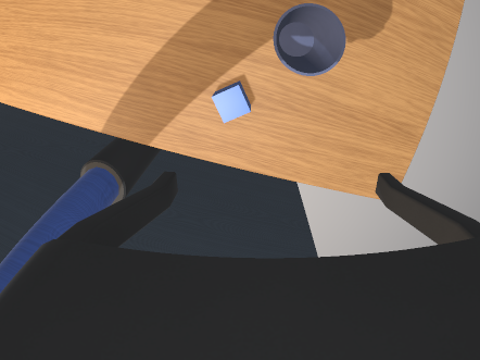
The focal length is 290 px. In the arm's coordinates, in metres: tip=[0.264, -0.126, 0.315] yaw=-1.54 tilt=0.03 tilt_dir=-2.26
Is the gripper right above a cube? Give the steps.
Cube: at (231, 101)
Going straight down, the gripper lands at: (262, 89)
Offset right in the image ≈ -0.040 m
Offset up in the image ≈ -0.010 m
Image right, in the arm's axes = (cos(yaw), sin(yaw)) = (cos(-1.54), sin(-1.54)) = (0.031, -1.000)
Image up, in the arm's axes = (-sin(yaw), cos(yaw)) = (1.000, 0.031)
Move = offset right × image right + offset up × image up = -0.040 × (0.031, -1.000) + (-0.010) × (1.000, 0.031) = (-0.011, 0.040) m
Goal = tip + move = (0.264, -0.126) + (-0.011, 0.040) = (0.253, -0.086) m
Length of the move = √((-0.011)² + 0.040²) = 0.041 m
Lined up (within 0.02 m)? 0.041 ≥ 0.02, so no
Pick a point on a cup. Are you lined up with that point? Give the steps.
Cup: at (310, 39)
Going straight down, the gripper lands at: (262, 89)
Offset right in the image ≈ 0.064 m
Offset up in the image ≈ 0.071 m
Image right, in the arm's axes = (cos(yaw), sin(yaw)) = (cos(-1.54), sin(-1.54)) = (0.031, -1.000)
Image up, in the arm's axes = (-sin(yaw), cos(yaw)) = (1.000, 0.031)
Move = offset right × image right + offset up × image up = 0.064 × (0.031, -1.000) + 0.071 × (1.000, 0.031) = (0.073, -0.062) m
Goal = tip + move = (0.264, -0.126) + (0.073, -0.062) = (0.337, -0.188) m
Length of the move = √(0.073² + (-0.062)²) = 0.096 m
Lined up (within 0.02 m)? 0.096 ≥ 0.02, so no
